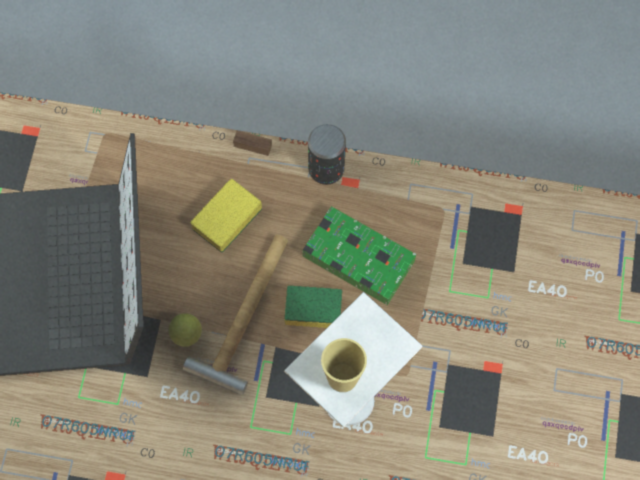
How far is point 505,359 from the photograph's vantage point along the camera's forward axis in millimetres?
2209

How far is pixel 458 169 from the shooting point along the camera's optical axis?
233.6cm

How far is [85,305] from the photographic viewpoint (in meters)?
2.227

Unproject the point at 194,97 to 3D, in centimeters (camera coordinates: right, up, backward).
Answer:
(-31.0, 35.2, -317.6)

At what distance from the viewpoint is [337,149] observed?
2.214 meters

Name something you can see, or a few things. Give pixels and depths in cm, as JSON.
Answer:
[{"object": "ball", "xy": [185, 330], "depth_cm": 216.7}, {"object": "sponge", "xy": [226, 215], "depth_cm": 226.3}]

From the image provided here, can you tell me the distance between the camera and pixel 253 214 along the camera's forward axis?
2.280 meters

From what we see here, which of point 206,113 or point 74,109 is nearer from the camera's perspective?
point 74,109

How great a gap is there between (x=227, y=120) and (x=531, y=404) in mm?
1272

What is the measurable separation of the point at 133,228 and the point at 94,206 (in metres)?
0.244

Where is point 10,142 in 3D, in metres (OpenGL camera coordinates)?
(-0.566, 0.178, -2.350)

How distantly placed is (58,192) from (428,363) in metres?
0.725

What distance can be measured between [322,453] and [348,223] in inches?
15.87

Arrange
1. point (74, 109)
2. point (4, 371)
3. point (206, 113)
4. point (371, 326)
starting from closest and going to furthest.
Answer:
point (371, 326), point (4, 371), point (74, 109), point (206, 113)

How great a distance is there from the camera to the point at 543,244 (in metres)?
2.285

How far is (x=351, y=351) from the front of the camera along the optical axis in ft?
6.141

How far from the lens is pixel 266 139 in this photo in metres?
2.327

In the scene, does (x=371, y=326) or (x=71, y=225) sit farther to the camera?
(x=71, y=225)
